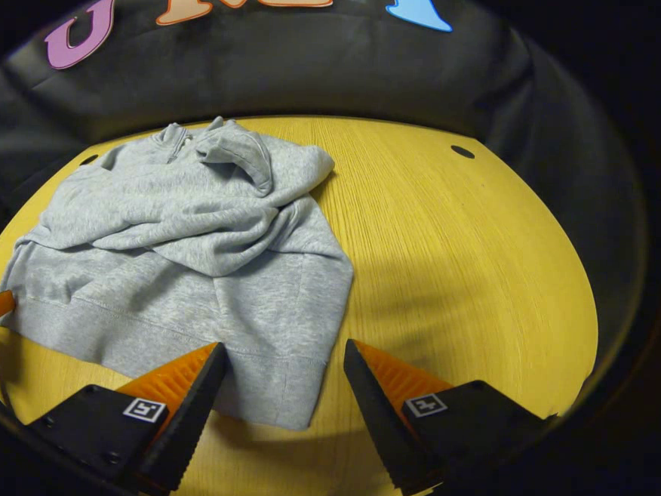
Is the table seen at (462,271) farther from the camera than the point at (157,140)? No
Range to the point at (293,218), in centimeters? Approx. 20.2 centimeters
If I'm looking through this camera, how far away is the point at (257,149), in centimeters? Approx. 22.0 centimeters
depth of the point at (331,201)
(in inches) Approx. 10.3 inches
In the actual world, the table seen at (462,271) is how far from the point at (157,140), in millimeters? Approx. 496 millimeters
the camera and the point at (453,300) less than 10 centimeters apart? No
